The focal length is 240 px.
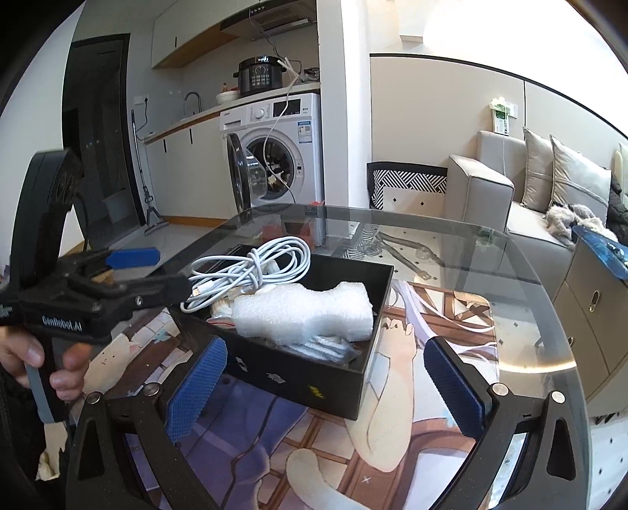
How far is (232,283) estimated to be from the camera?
18.1 centimetres

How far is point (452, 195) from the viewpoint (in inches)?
40.56

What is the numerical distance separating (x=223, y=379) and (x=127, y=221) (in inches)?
105.16

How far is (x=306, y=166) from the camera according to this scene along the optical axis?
1.100 meters

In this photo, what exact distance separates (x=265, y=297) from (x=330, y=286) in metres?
0.099

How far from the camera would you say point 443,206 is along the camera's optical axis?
142.9cm

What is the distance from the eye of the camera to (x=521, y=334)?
215 mm

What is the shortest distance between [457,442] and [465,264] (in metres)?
0.306

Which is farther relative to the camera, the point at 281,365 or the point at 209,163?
the point at 209,163

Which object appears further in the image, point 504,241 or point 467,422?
point 504,241

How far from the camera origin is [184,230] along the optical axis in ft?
5.789

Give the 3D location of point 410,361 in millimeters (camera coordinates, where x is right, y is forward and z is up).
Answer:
(81, 209, -86)

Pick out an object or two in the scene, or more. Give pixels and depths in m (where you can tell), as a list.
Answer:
- white foam block (306, 314): 0.146 m
- black box (314, 388): 0.151 m
- white cable (255, 270)
- printed mat (432, 333)
- round glass table (451, 231)

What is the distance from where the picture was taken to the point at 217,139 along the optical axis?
50.51 inches

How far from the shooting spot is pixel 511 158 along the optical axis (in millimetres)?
972

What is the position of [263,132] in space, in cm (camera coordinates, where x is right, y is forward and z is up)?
(-31.7, 105.7, 71.2)

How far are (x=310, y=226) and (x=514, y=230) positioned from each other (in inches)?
30.54

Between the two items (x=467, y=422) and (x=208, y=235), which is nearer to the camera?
(x=467, y=422)
